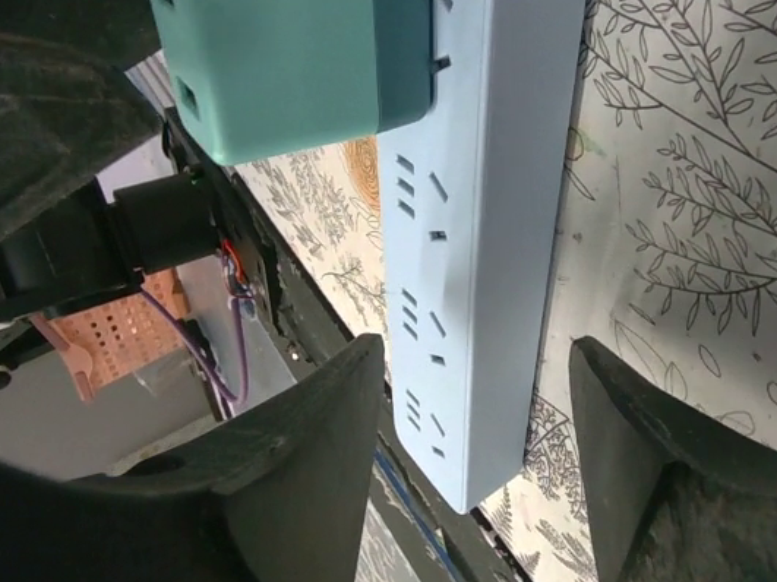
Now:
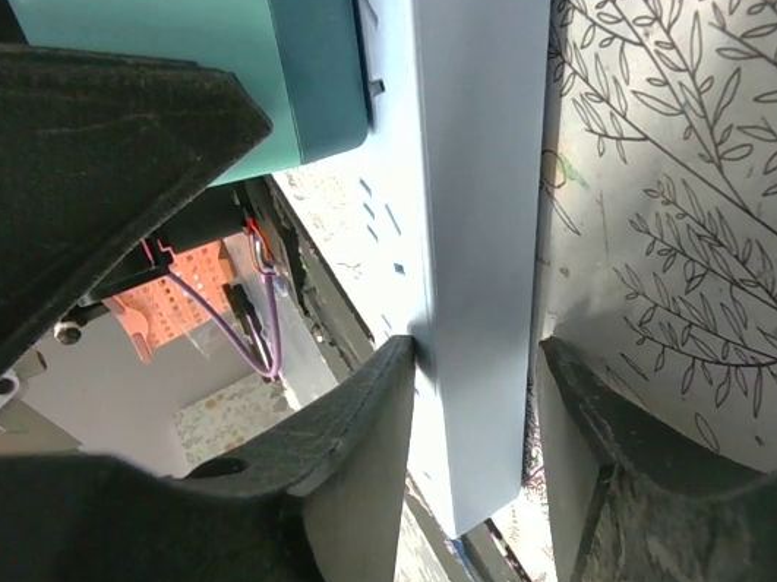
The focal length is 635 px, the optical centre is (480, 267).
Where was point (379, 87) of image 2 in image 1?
[443, 63]
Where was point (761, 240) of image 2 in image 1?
[760, 177]
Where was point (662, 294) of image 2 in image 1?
[671, 240]
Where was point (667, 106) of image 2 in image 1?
[681, 75]
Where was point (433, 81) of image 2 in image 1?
[490, 52]
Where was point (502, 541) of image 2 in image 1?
[491, 532]
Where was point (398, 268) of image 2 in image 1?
[437, 235]
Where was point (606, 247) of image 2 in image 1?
[619, 207]
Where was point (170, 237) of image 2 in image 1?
[144, 255]
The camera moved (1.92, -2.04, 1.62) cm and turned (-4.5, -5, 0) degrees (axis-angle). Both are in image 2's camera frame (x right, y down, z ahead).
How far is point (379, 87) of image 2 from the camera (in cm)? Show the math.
Match in image 1: (443, 63)
Lens distortion: small
Without the rotation = (443, 63) rotated by (4.5, 5, 0) degrees = (498, 7)
Shift in x = 498 − 379 = 119 px
Pixels from centre = 498 − 480 = 18 px
Depth = (focal length × move right − pixels from centre × move ahead) / shift = (635 × 1.92 − 18 × 1.62) / 119 = (1219.2 − 29.16) / 119 = 1190.04 / 119 = 10.0 cm
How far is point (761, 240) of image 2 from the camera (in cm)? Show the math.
Match in image 1: (760, 177)
Lens distortion: small
Without the rotation = (760, 177) rotated by (4.5, 5, 0) degrees = (834, 120)
Shift in y = 120 − 240 = -120 px
Pixels from centre = 120 − 267 = -147 px
Depth = (focal length × move down − pixels from centre × move ahead) / shift = (635 × (-2.04) − (-147) × 1.62) / (-120) = (-1295.4 − (-238.14)) / (-120) = -1057.26 / (-120) = 8.8 cm
